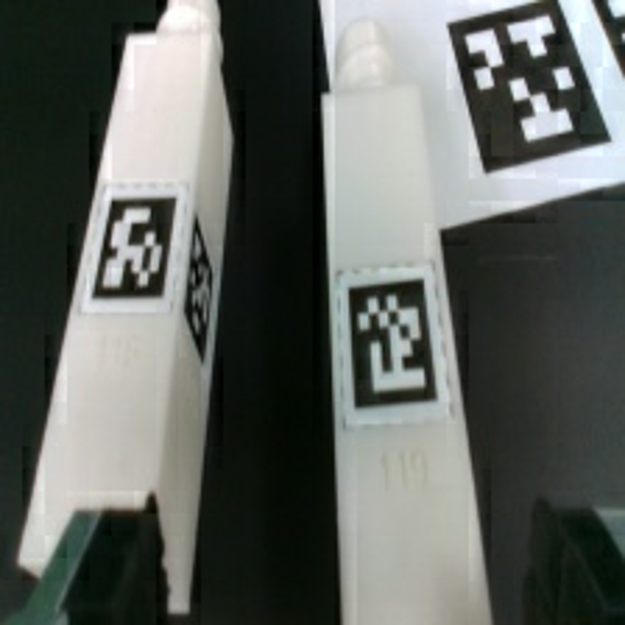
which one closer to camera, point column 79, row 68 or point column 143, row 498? point column 143, row 498
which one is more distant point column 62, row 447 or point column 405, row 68 point column 405, row 68
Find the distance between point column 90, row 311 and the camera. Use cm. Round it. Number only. 12
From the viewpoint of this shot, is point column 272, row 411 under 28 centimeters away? Yes.
